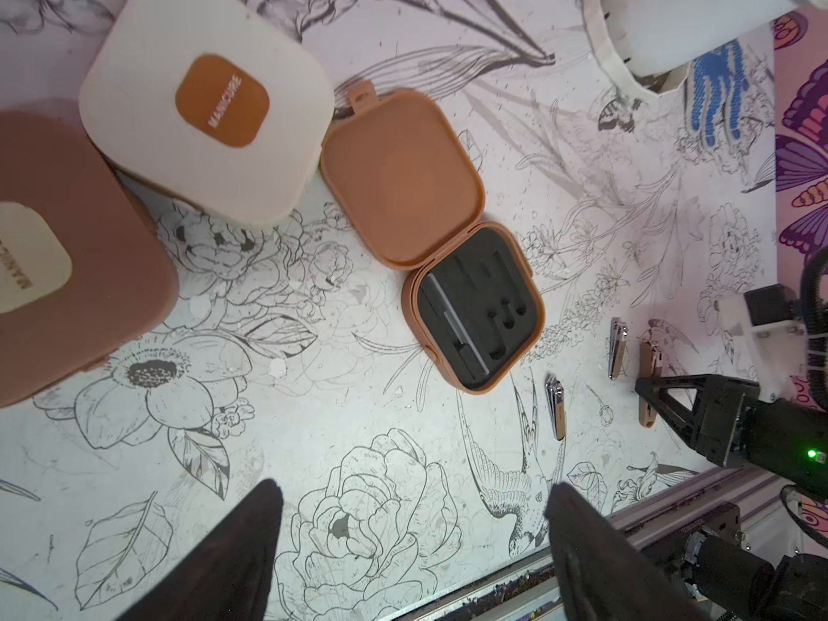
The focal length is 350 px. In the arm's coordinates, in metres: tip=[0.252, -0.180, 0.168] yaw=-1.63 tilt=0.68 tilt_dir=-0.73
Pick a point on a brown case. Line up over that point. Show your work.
Brown case: pixel (401, 177)
Going straight down, the gripper lands at: (312, 395)
Offset right in the image ≈ 0.061 m
Offset up in the image ≈ 0.148 m
Image right, in the arm's axes = (cos(yaw), sin(yaw)) = (cos(-1.63), sin(-1.63)) = (-0.059, -0.998)
Image up, in the arm's axes = (-sin(yaw), cos(yaw)) = (0.998, -0.059)
Move = offset right · image right + offset up · image up = 0.061 · (-0.059, -0.998) + 0.148 · (0.998, -0.059) = (0.144, -0.070) m
Goal = tip + move = (0.252, -0.180) + (0.144, -0.070) = (0.396, -0.250) m
Distance to move = √(0.144² + (-0.070)²) = 0.160 m
Lined up already (within 0.02 m)? 0.160 ≥ 0.02, so no
